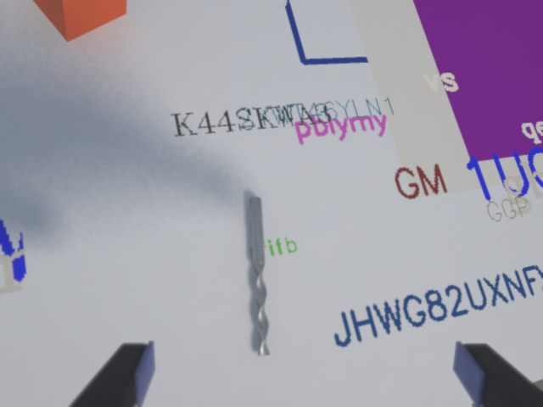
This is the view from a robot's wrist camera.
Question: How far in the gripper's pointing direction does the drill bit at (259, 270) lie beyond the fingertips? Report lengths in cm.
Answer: approximately 6.2 cm

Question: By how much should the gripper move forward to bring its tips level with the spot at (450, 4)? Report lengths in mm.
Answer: approximately 173 mm

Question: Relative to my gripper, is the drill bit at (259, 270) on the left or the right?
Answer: left

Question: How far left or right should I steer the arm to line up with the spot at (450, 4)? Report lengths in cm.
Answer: 8.8 cm to the right

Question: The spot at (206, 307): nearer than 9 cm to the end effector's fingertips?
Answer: yes

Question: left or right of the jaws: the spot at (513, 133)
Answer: right

